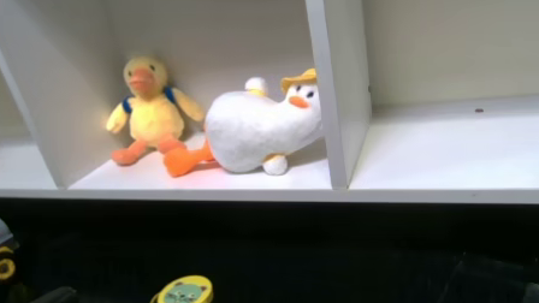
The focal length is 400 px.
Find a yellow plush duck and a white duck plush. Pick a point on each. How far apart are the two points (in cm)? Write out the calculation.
Yellow plush duck: pixel (157, 125), depth ≈ 47.1 cm
White duck plush: pixel (261, 128), depth ≈ 34.7 cm
Difference in the image plane ≈ 12.9 cm
Depth difference = 47.1 − 34.7 = 12.4 cm
Straight-line distance = √(difference in the image plane² + depth difference²) = √(12.9² + 12.4²) = 17.9 cm
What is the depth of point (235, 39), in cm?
46.5
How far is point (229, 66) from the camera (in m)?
0.483
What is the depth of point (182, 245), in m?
0.447
